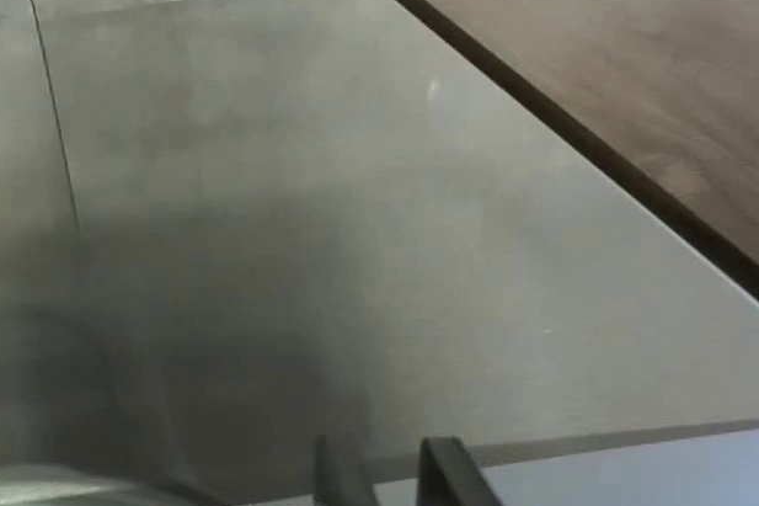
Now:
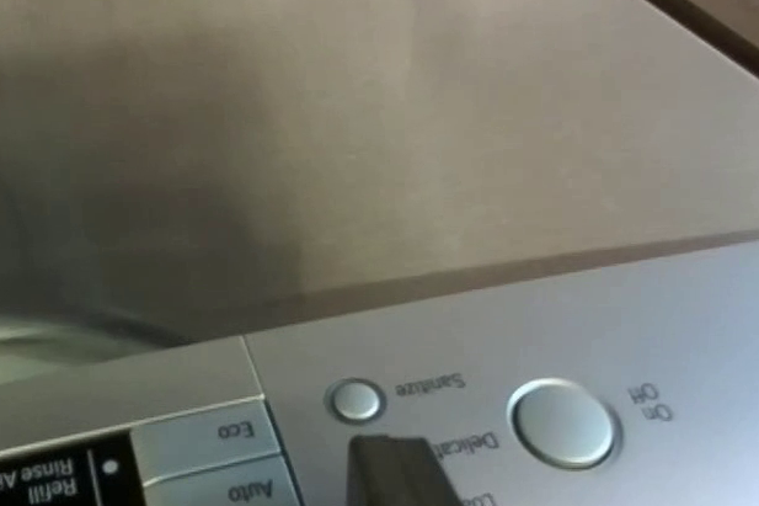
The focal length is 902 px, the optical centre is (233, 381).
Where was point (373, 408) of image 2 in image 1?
out of view
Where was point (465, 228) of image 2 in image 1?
[457, 414]
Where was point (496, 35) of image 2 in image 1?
[507, 238]
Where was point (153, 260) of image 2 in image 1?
[193, 433]
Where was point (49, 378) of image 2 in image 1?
out of view
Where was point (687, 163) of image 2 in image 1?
[659, 361]
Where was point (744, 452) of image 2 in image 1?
out of view
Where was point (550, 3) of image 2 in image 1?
[559, 209]
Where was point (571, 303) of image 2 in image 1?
[531, 487]
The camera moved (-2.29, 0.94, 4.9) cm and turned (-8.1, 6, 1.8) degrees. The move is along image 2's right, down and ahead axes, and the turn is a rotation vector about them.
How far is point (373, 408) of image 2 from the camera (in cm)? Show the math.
Same point in image 1: out of view, so can't triangulate
Depth by eye ≈ 19.3 cm
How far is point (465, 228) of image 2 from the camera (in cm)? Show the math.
Same point in image 1: (457, 414)
Lens distortion: small
With the camera's turn undone = (457, 414) rotated by (8.1, -6, -1.8) degrees = (359, 281)
Parallax in x = 359 - 465 = -106 px
Pixels from centre = 359 - 233 = 126 px
Depth = (focal length * move right - pixels from centre * move ahead) / parallax = (902 * (-2.29) - 126 * 4.9) / (-106) = (-2065.58 - 617.4) / (-106) = -2682.98 / (-106) = 25.3 cm
